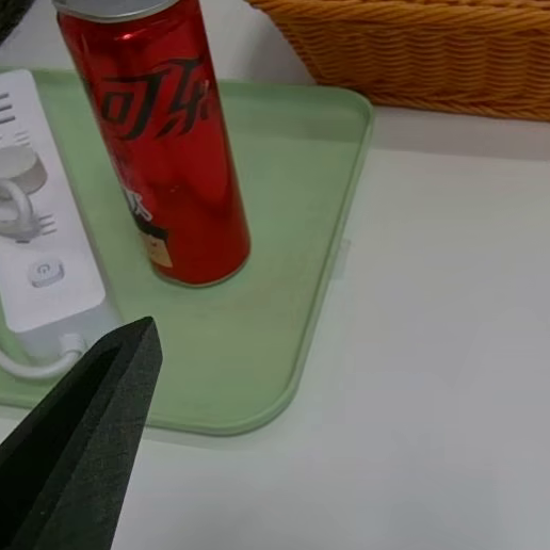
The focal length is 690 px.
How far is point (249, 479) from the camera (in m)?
0.31
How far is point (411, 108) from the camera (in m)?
0.46
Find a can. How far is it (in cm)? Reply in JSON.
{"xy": [130, 21], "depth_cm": 25.5}
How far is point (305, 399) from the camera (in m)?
0.33
